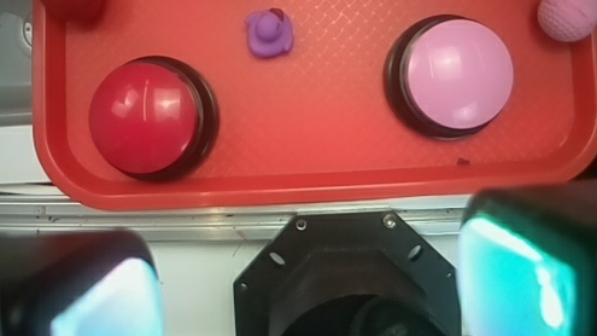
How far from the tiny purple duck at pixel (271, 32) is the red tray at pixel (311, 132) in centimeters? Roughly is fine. Estimated: 8 cm.
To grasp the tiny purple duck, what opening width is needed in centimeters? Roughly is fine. Maybe 3 cm.
